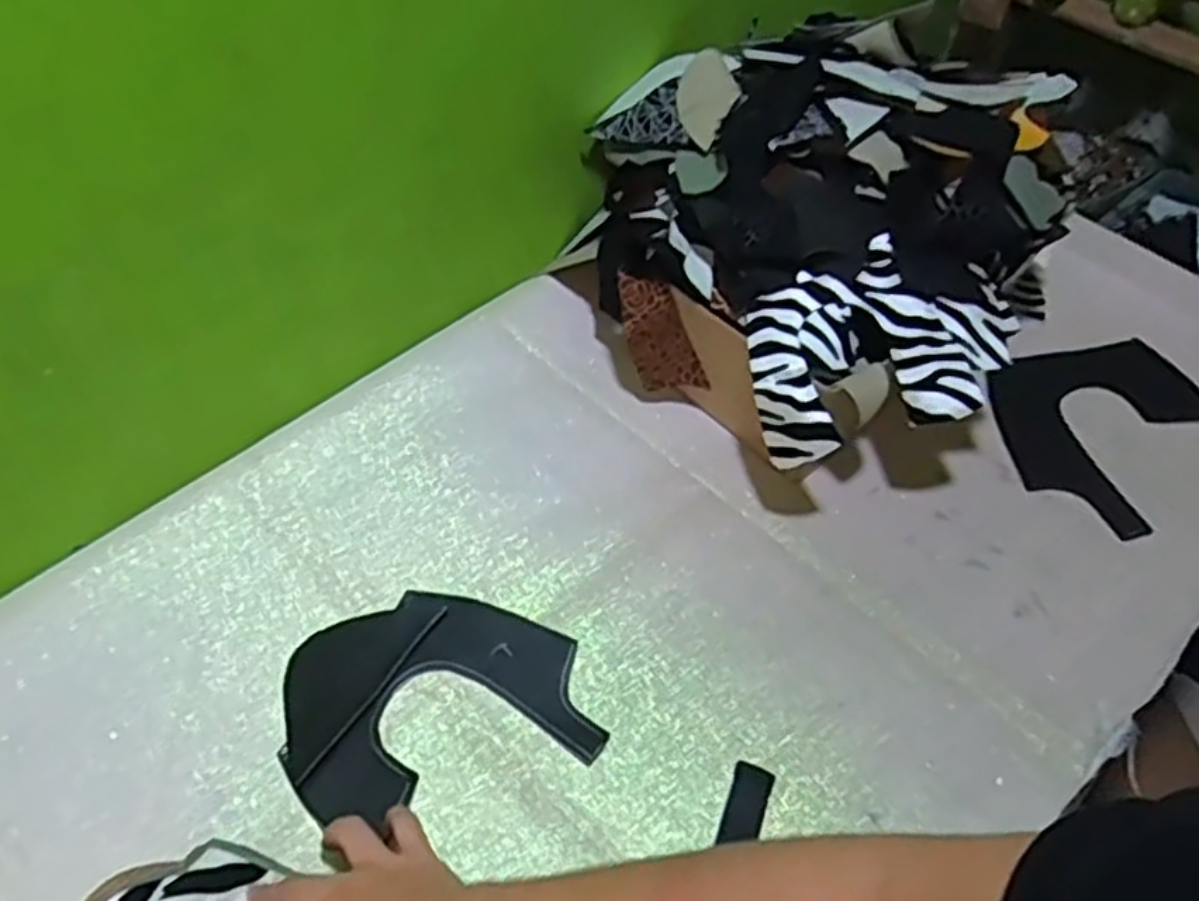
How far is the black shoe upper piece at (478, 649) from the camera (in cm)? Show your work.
Edges: (280, 749), (576, 653)
Actual size: about 20.9 cm
Size in pixels = sqrt((576 - 280)^2 + (749 - 653)^2) = 311 px
Focal length: about 920 px
Depth = focal length * actual size / size in pixels = 920 * 20.9 / 311 = 61.8 cm
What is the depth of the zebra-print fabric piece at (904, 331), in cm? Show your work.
Edges: (752, 391), (1015, 315)
Actual size: about 19.5 cm
Size in pixels = sqrt((1015 - 752)^2 + (391 - 315)^2) = 274 px
Depth = focal length * actual size / size in pixels = 920 * 19.5 / 274 = 65.5 cm
